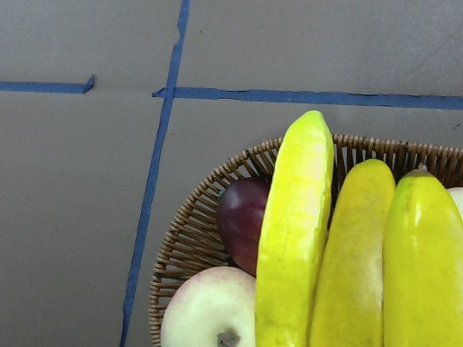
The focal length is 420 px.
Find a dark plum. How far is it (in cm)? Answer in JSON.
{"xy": [242, 201], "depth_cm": 27.4}
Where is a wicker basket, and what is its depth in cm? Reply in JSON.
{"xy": [191, 247], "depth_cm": 31.5}
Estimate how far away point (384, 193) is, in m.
0.24
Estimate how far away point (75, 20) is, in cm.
41.3
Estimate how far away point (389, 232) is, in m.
0.20
